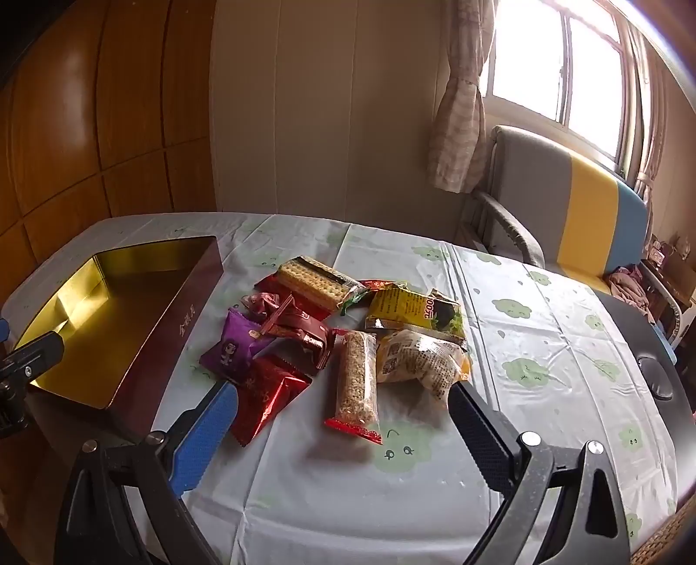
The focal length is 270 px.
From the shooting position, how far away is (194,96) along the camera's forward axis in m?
0.910

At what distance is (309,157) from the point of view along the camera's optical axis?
121.2cm

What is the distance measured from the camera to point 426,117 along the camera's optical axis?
3.212 feet

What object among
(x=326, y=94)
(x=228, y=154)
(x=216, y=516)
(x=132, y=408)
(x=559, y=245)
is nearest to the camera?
(x=216, y=516)

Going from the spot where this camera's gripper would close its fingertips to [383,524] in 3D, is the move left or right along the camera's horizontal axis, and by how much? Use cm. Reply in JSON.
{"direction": "right", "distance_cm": 2.6}

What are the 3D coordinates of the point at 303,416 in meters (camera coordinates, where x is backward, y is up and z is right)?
(-0.196, -0.089, -0.030)

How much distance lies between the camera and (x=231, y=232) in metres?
0.454

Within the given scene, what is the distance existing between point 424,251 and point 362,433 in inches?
13.28

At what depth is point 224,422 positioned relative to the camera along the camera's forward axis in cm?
9.2

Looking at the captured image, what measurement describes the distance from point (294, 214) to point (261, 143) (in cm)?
45.1

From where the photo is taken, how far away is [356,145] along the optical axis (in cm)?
113.4

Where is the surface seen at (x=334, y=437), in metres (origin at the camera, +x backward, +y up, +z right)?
(-0.183, -0.101, -0.005)

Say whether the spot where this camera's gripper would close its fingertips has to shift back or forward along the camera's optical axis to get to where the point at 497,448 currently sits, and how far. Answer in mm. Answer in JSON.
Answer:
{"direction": "back", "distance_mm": 66}

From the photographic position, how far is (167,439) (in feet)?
0.202

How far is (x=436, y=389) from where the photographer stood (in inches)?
7.85

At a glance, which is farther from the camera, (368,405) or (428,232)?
(428,232)

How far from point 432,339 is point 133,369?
9.67 inches

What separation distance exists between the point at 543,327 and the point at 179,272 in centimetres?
54.3

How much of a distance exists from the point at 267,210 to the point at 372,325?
1.376 meters

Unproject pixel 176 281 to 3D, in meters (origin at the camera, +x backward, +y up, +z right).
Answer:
(-0.331, 0.031, -0.237)

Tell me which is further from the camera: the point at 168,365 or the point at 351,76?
the point at 351,76

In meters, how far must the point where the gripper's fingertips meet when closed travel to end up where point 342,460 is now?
0.086

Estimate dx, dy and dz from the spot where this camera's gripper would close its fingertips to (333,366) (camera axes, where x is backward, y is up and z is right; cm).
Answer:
(-11.0, -2.0, -0.9)

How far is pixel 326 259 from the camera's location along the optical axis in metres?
0.390

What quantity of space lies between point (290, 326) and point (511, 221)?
0.792 metres

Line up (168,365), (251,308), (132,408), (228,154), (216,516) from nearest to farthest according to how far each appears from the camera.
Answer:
(216,516) < (132,408) < (168,365) < (251,308) < (228,154)

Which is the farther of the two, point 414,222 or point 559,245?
point 414,222
